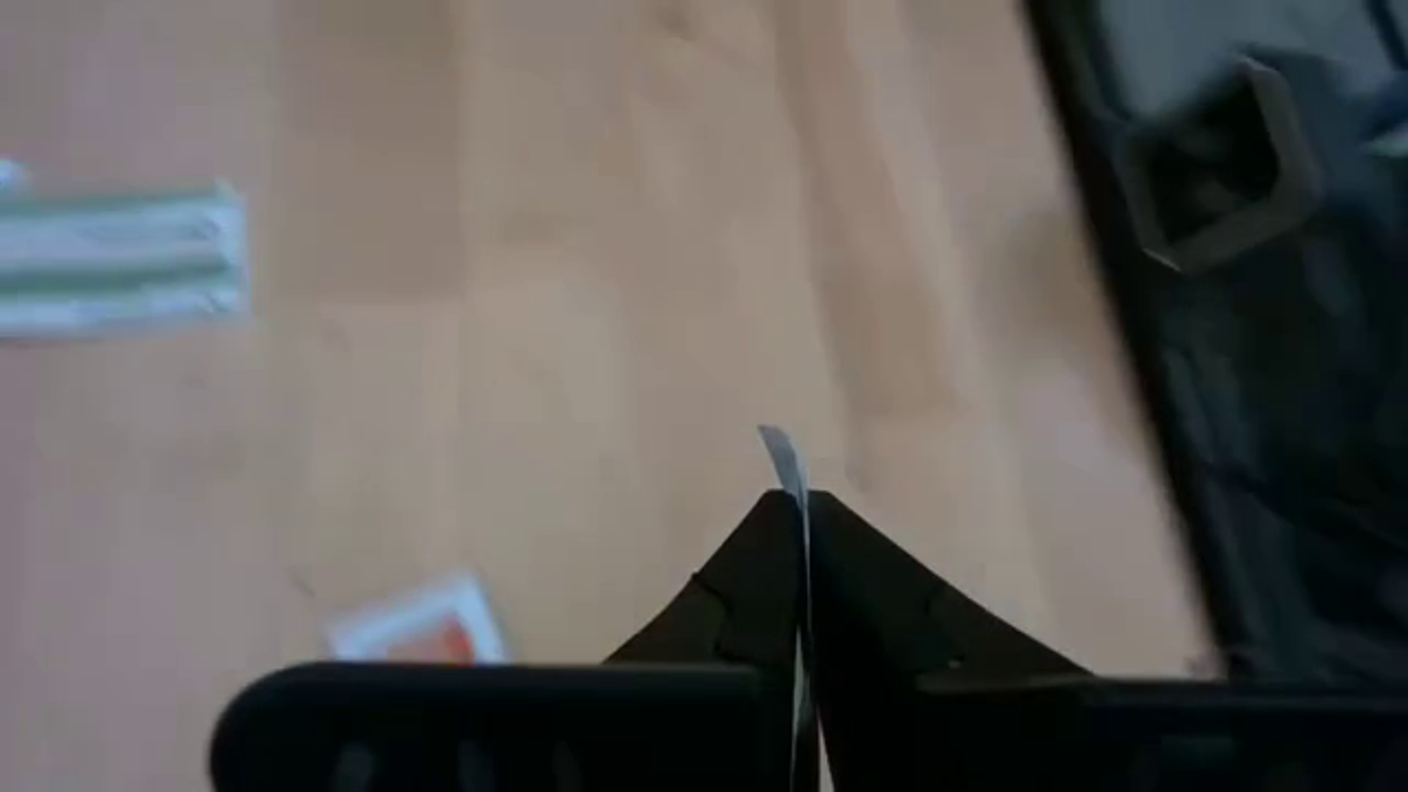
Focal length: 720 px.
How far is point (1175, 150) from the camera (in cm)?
19.5
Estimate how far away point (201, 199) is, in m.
0.17
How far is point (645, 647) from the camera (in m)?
0.06
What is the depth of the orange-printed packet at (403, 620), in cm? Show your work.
Real size ≈ 3.3 cm
Endpoints: (339, 620), (493, 620)
Size in pixels = 493 - 339 = 154 px
Depth = focal length * real size / size in pixels = 720 * 3.3 / 154 = 15.4 cm
